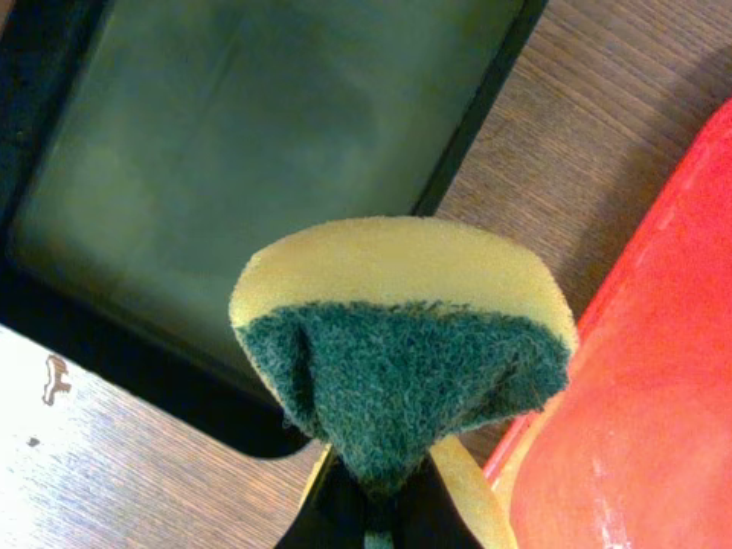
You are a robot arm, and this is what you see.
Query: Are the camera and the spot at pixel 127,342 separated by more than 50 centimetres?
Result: No
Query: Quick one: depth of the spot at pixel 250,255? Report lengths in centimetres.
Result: 24 centimetres
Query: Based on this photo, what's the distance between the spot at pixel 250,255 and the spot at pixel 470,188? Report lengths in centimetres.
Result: 11 centimetres
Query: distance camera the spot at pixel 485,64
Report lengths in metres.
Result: 0.22 metres
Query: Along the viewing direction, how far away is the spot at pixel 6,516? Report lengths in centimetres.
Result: 27 centimetres
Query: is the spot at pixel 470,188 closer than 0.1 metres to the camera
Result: No
